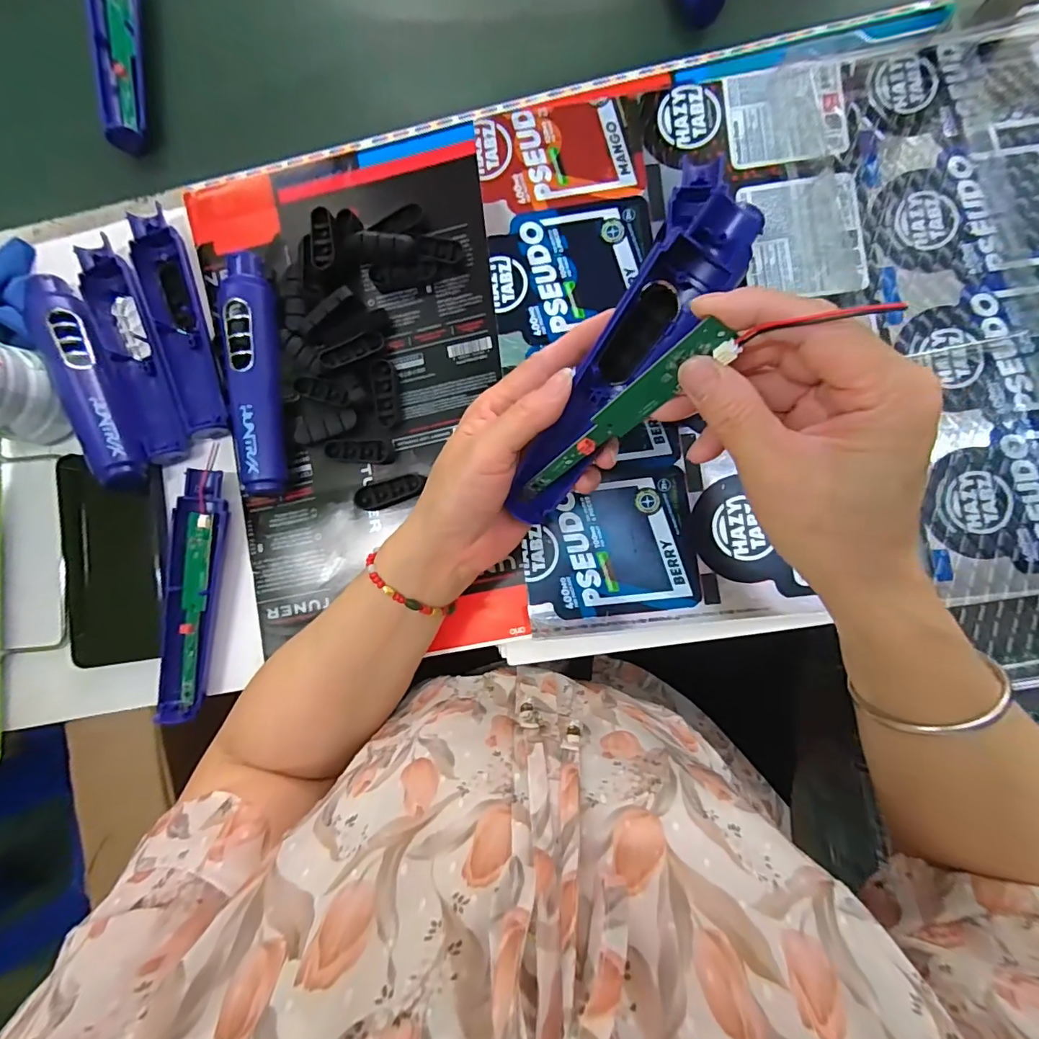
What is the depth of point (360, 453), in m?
0.35
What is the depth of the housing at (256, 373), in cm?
34.8
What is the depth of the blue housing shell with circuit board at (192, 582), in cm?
35.1
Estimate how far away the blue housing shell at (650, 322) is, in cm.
23.8
